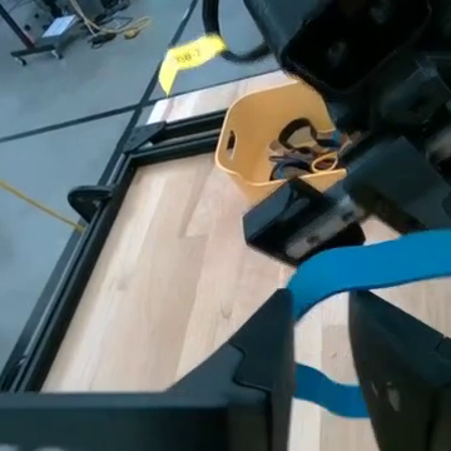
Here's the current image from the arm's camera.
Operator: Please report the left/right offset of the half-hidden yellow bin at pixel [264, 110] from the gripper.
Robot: left by 0.031 m
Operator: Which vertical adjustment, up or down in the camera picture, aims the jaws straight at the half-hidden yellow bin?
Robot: up
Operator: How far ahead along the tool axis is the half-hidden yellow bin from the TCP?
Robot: 0.432 m
